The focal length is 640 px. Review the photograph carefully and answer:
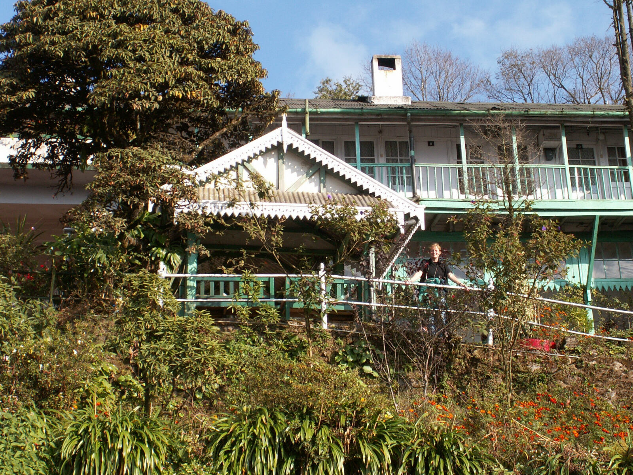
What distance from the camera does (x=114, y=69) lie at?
1116 centimetres

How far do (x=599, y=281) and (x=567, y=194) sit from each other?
228 centimetres

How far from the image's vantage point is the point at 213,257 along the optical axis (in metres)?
12.5

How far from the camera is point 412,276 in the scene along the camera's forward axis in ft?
36.0

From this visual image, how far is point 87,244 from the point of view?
10242mm

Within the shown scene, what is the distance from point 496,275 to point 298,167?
14.8 ft

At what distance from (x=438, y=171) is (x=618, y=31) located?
5.37 m

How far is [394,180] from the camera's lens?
49.7ft

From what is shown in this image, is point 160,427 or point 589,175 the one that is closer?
point 160,427

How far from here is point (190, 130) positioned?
1459cm

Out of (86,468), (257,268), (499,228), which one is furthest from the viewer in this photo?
(499,228)

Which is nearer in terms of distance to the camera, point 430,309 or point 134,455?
point 134,455

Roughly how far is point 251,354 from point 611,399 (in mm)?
5526

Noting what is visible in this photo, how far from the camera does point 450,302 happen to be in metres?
9.77

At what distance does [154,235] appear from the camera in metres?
11.1

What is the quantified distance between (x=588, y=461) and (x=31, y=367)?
260 inches

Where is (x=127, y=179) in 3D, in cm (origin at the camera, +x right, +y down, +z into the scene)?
(-301, -92, 1015)

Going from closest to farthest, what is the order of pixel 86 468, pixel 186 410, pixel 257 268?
pixel 86 468, pixel 186 410, pixel 257 268

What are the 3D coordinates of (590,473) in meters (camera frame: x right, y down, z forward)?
(3.12, 2.68, 7.25)

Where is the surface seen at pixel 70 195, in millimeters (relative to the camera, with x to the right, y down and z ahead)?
(-6003, -1029, 15539)

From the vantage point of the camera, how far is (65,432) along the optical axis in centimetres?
718

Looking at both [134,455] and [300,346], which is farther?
[300,346]

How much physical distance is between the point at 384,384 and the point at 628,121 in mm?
10665
